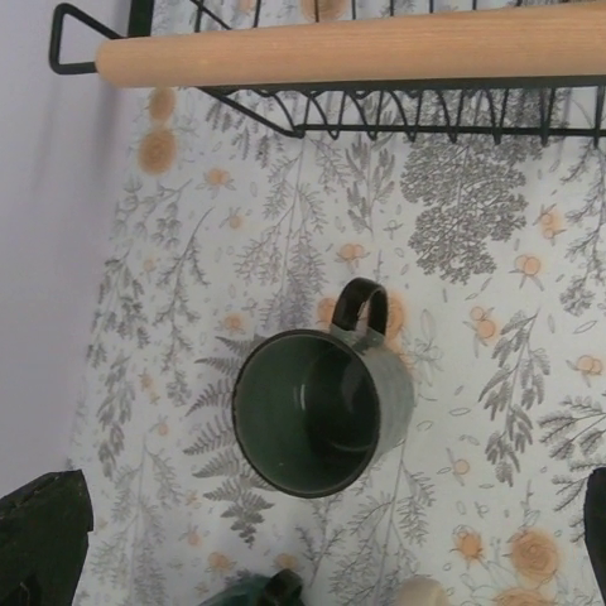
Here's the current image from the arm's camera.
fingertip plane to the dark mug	240 millimetres
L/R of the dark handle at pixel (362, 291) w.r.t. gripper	right
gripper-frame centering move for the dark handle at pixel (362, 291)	right 17 millimetres; down 51 millimetres
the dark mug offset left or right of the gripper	left 5 millimetres
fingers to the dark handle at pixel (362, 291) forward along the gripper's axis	204 millimetres
